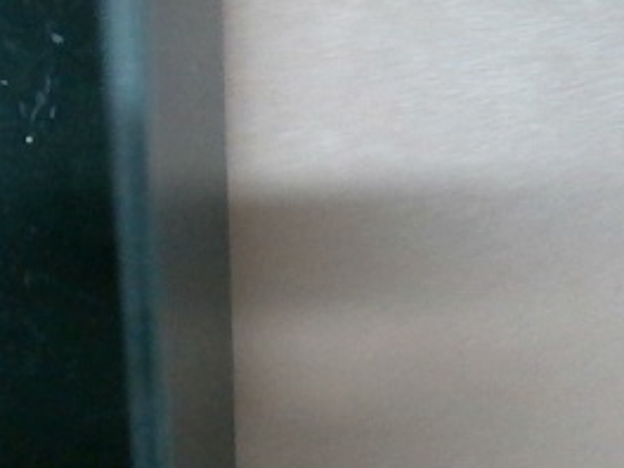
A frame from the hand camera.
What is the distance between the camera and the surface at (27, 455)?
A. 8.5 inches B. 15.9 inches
A

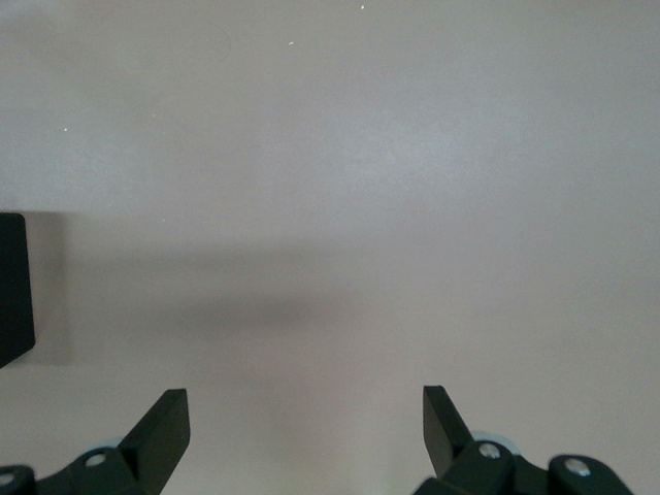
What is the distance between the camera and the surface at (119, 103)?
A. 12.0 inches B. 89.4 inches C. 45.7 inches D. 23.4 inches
D

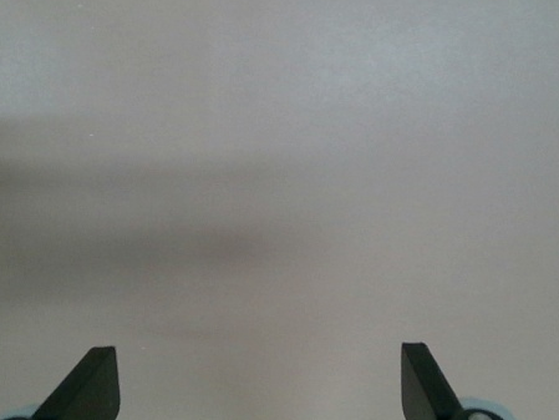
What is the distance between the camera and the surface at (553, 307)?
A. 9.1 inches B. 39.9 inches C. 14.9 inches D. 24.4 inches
D

